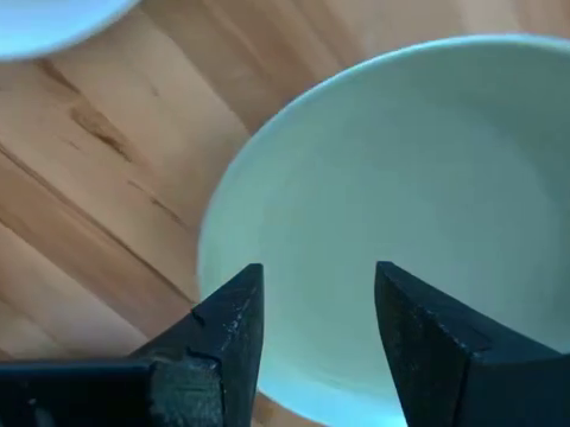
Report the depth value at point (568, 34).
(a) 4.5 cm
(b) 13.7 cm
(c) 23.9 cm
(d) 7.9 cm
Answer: b
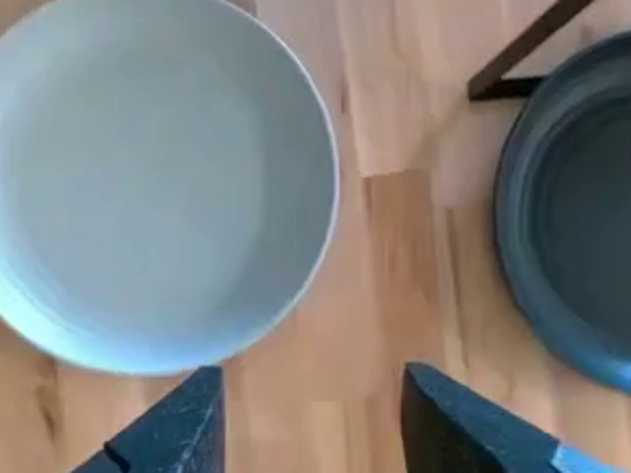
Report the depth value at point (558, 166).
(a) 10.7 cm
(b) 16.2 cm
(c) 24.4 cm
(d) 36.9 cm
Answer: d
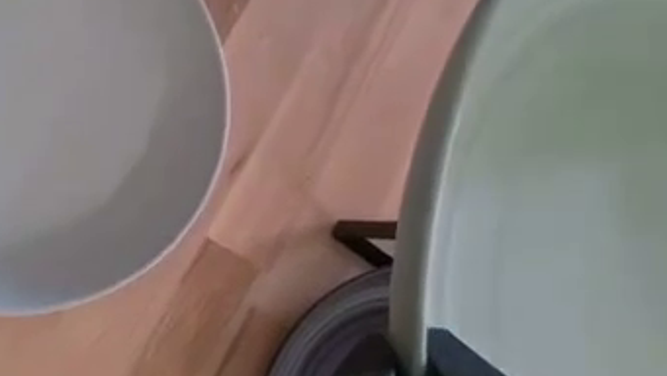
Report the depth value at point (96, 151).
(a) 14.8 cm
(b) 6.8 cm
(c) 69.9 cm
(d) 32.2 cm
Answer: d
